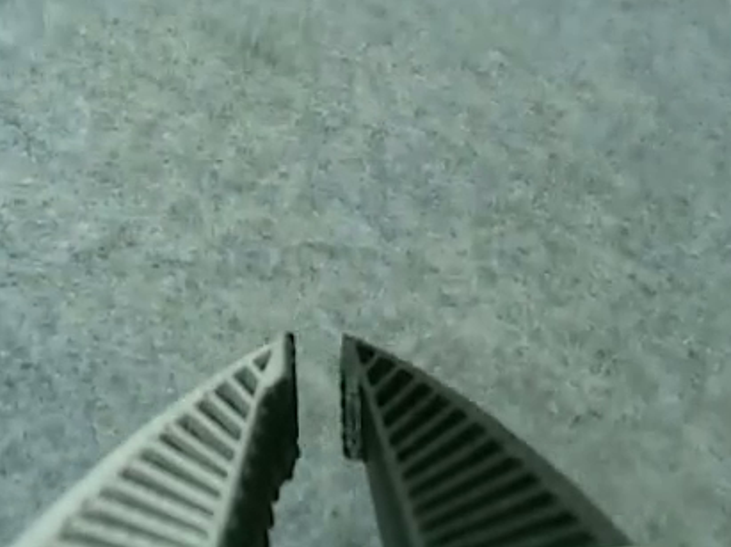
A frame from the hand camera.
Operator: Guess how far the spot at column 637, row 43 is from the lens. In cm, please.
Robot: 34.0
Operator: Estimate the camera's range to the spot at column 164, row 61. In cm, please.
Robot: 27.0
Operator: closer to camera: the spot at column 345, row 290 or the spot at column 276, row 412?
Robot: spot at column 276, row 412
Operator: Please compute the straight-line distance between the spot at column 276, row 412 and the spot at column 345, row 290. In cm, please.
Robot: 12.7
Operator: Can you estimate how far the spot at column 164, row 61 is from the spot at column 602, row 203, in cm?
Robot: 16.0
Operator: Which is the more distant of the spot at column 602, row 203 and the spot at column 687, row 412?
Robot: spot at column 602, row 203
Operator: Can you measure the spot at column 637, row 43 to the spot at column 184, row 189, in cm?
Robot: 21.1
